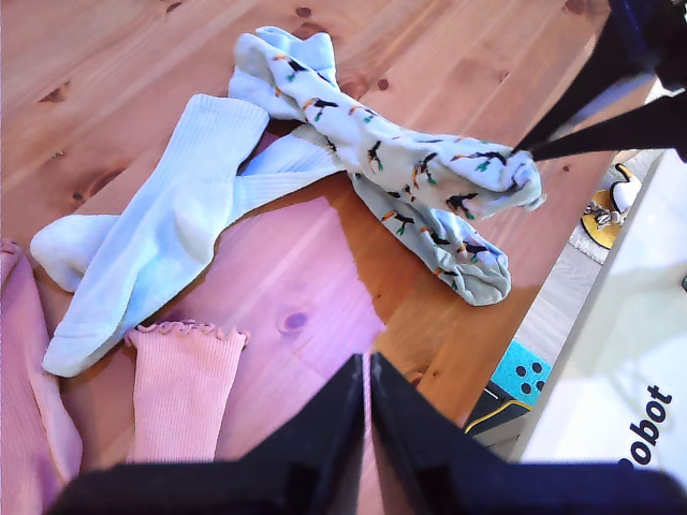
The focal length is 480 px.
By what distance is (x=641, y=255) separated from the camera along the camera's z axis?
0.422m

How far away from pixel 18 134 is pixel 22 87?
0.151 feet

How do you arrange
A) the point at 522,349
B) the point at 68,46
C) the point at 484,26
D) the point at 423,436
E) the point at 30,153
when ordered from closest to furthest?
the point at 423,436, the point at 30,153, the point at 68,46, the point at 484,26, the point at 522,349

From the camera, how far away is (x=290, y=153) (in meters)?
0.376

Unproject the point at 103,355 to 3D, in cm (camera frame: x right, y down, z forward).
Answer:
(-15.5, 5.8, 30.5)

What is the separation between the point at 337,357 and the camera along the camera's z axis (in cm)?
34.9

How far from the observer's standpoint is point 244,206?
1.175ft

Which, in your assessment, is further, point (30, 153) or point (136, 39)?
point (136, 39)

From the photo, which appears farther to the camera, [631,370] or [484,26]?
[484,26]

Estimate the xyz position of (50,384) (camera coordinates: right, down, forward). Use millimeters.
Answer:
(-180, 73, 292)

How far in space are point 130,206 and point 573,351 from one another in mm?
337

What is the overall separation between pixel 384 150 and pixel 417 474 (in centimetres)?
28.1

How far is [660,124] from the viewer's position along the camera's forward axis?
202mm

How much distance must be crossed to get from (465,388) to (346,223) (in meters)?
0.157

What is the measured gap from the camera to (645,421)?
13.89 inches

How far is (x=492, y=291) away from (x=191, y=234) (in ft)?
0.741

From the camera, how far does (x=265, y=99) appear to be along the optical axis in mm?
413

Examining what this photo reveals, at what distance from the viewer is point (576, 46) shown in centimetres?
53.2

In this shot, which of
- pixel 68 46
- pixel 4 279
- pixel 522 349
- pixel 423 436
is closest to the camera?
pixel 423 436

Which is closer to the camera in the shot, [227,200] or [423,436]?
[423,436]

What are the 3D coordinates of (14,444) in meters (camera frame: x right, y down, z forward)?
(-0.199, 0.107, 0.286)

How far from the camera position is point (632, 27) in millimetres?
201

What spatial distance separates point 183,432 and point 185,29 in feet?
1.145
